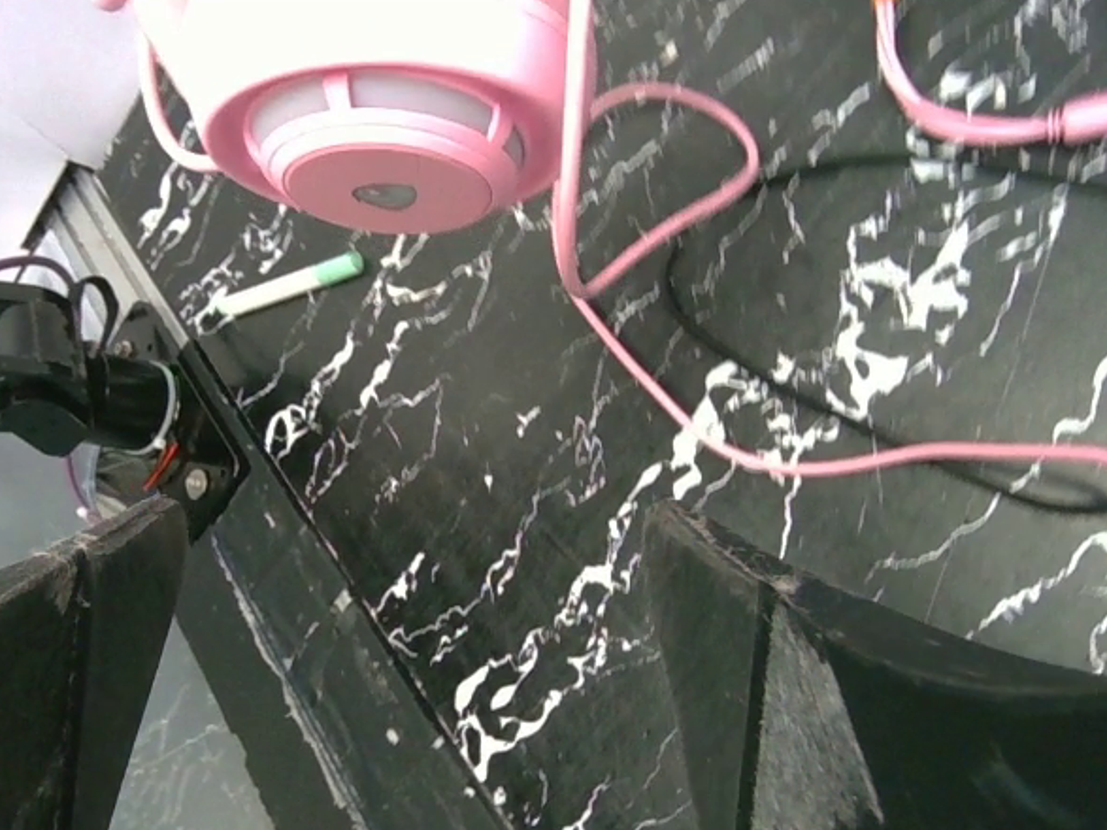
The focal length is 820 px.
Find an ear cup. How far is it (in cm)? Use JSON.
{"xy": [364, 68], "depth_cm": 17.3}
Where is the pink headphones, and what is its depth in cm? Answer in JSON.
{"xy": [393, 108], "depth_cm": 18.0}
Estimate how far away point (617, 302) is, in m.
0.373
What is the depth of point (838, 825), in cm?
7.8
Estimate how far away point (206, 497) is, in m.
0.523
